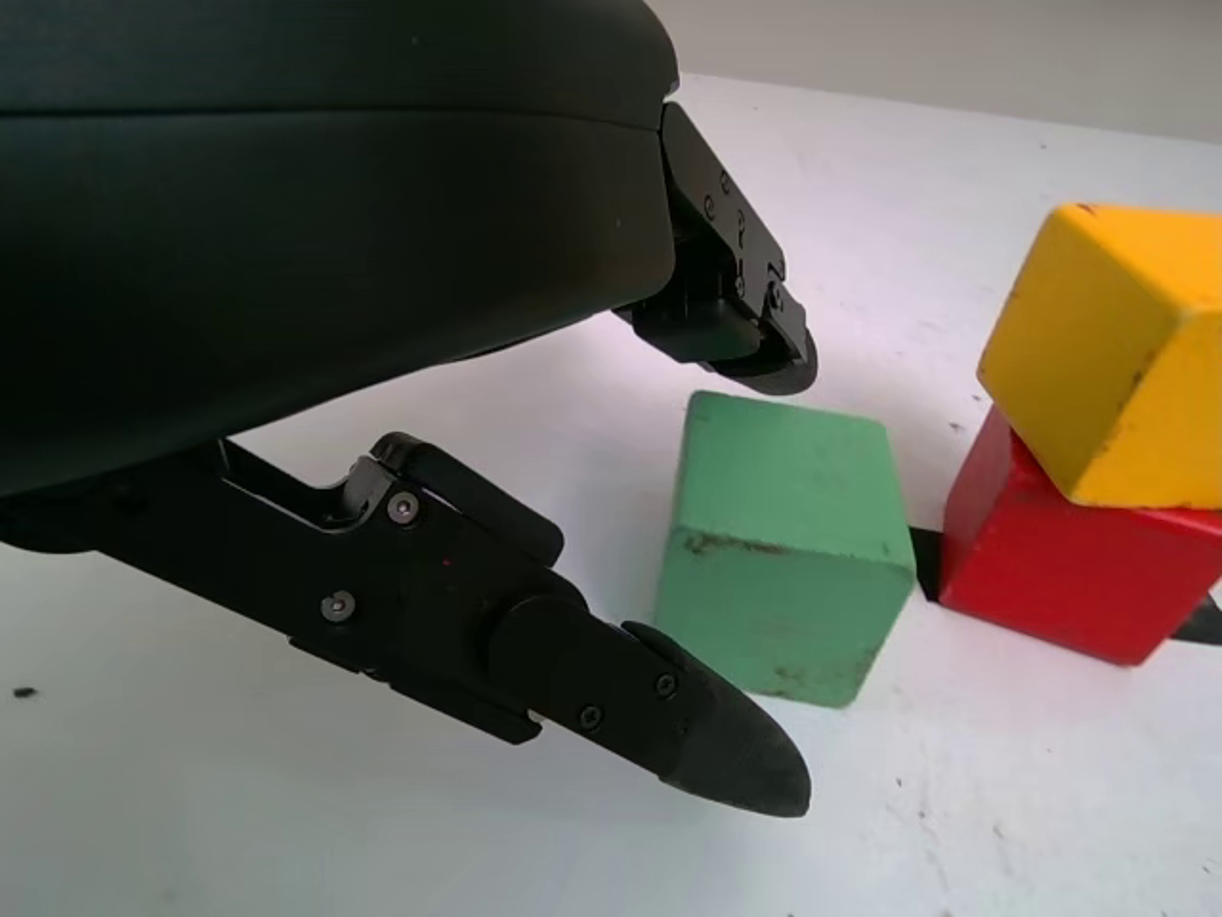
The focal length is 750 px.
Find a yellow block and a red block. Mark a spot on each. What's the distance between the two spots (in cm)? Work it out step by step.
Yellow block: at (1100, 363), depth: about 15.1 cm
Red block: at (1093, 581), depth: about 18.1 cm
Offset in the image plane: about 5.3 cm
Depth offset = 18.1 - 15.1 = 3.0 cm
Total distance = sqrt(offset in the image plane^2 + depth offset^2) = sqrt(5.3^2 + 3.0^2) = 6.1 cm
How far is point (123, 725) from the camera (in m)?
0.163
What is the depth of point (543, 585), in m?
0.093
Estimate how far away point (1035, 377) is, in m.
0.171
